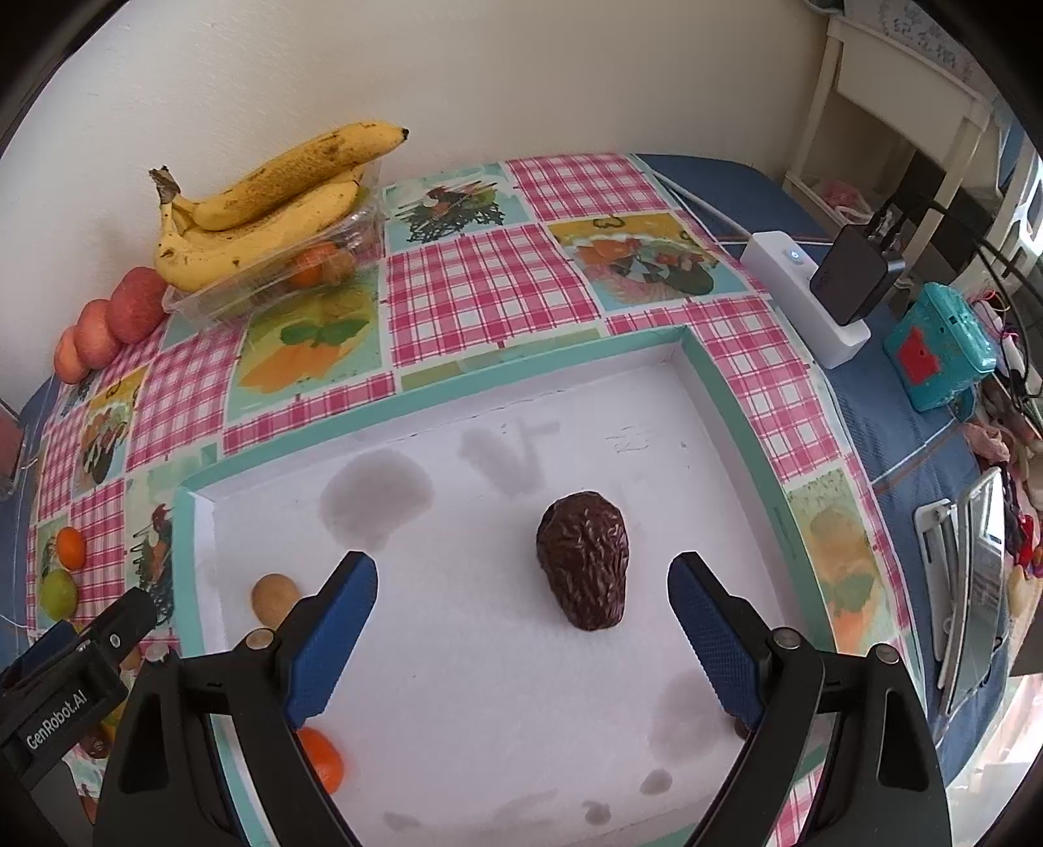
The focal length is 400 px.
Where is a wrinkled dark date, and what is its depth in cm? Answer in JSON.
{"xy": [581, 536], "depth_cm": 14.2}
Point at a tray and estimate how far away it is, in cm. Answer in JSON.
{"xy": [480, 718], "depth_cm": 14.1}
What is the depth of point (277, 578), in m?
0.151
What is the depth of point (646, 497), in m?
0.179
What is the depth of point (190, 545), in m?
0.156
